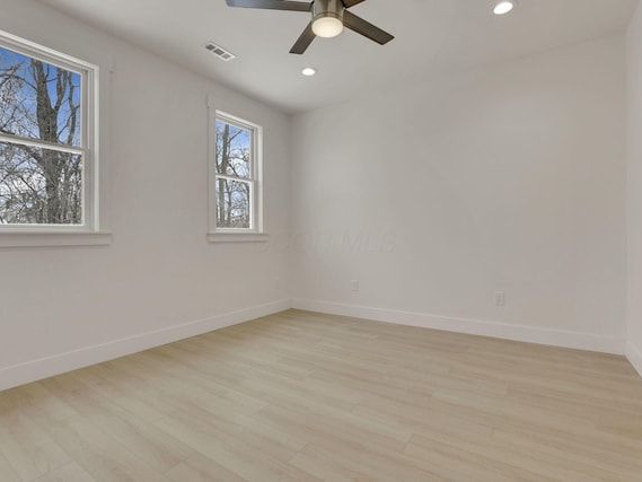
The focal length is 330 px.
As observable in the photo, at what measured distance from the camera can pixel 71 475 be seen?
148 centimetres

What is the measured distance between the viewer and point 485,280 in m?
3.48

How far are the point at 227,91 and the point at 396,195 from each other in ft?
7.70

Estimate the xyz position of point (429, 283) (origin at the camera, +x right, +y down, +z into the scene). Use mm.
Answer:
(1233, 486, 3800)

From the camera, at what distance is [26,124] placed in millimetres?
2521

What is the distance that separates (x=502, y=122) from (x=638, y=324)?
2.11 m

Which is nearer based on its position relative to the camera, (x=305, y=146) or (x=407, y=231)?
(x=407, y=231)

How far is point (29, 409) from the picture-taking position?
205 centimetres

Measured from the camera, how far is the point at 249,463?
1548 millimetres

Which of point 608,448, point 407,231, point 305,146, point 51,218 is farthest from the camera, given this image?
point 305,146

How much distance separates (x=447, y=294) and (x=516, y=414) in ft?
5.98

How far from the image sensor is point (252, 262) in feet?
14.1

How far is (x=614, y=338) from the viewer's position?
2914mm

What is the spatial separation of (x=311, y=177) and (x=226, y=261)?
1.69 metres

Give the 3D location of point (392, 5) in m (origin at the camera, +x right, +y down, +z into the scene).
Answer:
(0.54, -1.78, 2.52)

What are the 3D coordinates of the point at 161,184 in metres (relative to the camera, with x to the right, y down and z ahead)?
(-1.56, -0.55, 3.29)

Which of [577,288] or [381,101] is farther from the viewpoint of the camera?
[381,101]

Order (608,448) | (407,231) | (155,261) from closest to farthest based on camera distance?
(608,448) → (155,261) → (407,231)

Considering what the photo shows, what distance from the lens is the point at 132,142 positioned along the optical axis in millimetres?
3050

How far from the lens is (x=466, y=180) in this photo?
3.57 meters

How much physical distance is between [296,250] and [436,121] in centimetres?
248

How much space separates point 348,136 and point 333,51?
132 centimetres
